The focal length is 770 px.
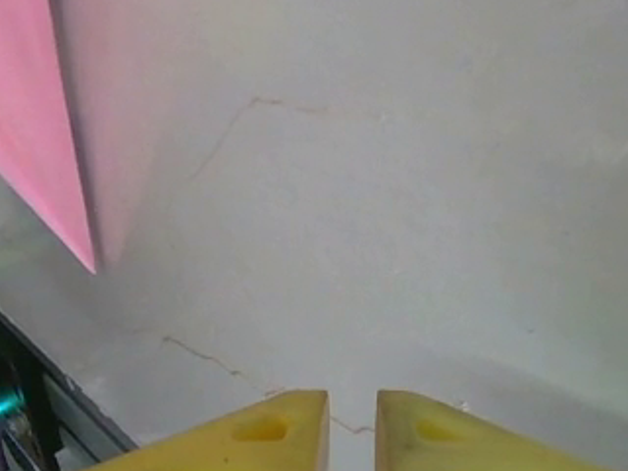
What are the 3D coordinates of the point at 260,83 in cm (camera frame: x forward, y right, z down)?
(13.2, -0.9, -2.6)

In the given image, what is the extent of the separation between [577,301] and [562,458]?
0.091ft

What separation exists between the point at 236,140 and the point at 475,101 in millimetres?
61

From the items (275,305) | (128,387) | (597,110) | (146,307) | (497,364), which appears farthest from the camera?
(128,387)

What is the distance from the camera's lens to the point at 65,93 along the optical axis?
20.3 centimetres

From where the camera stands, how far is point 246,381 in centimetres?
18.6

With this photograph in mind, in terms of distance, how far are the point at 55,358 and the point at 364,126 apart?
24.7cm

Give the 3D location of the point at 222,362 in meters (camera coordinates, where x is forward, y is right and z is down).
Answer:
(0.193, -0.022, 0.030)

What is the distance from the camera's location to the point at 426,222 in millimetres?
114

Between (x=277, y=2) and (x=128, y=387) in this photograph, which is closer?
(x=277, y=2)

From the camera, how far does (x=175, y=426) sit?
0.240m

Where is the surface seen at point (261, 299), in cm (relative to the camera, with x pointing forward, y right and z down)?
(16.3, -1.1, 1.3)

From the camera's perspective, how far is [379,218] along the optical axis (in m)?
0.122

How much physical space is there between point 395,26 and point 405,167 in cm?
2.1

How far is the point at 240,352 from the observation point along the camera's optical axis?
182 millimetres

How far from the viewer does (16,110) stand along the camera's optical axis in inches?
7.46

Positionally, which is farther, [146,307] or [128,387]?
[128,387]

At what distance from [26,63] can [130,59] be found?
0.033 m

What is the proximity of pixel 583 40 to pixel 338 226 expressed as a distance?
0.059 meters

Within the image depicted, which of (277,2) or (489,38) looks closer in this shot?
(489,38)

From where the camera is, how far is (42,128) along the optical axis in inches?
7.65

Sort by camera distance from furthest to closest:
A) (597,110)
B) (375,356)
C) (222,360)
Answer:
(222,360) > (375,356) > (597,110)

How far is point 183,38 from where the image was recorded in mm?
146
